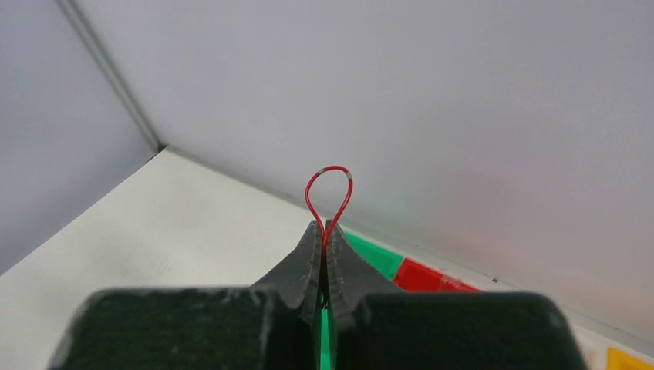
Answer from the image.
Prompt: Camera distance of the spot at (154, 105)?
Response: From the lens, the spot at (154, 105) is about 74.0 centimetres away.

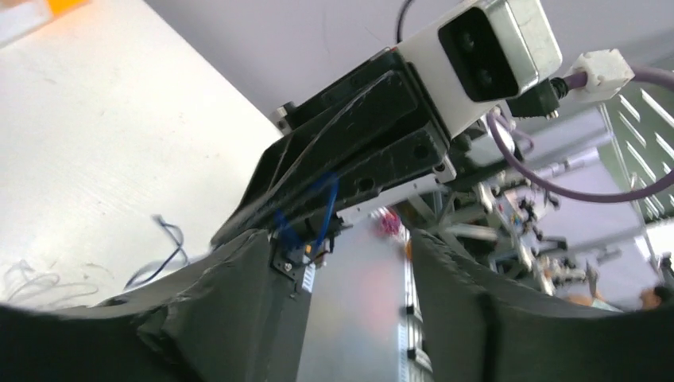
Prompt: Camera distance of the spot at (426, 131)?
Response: From the lens, the spot at (426, 131) is about 16.8 centimetres away.

